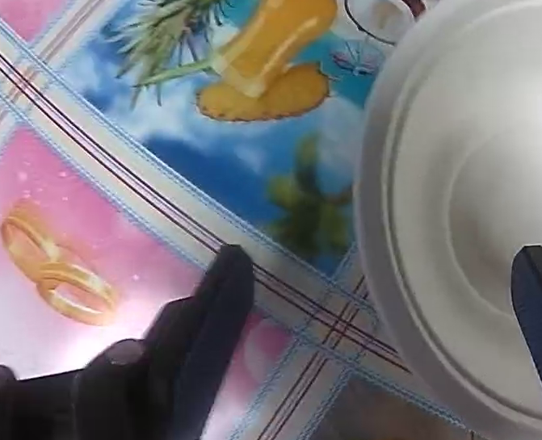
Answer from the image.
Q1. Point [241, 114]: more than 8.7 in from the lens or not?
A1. no

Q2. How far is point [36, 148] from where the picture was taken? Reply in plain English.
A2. 6.6 in, roughly.

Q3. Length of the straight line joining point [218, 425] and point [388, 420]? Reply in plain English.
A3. My estimate is 2.2 in.

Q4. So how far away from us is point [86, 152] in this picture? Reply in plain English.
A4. Somewhere near 6.6 in.

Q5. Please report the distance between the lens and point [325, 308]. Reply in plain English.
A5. It's 6.3 in away.

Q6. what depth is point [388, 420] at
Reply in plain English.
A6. About 6.1 in.

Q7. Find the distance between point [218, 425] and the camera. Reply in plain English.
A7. It's about 6.1 in away.

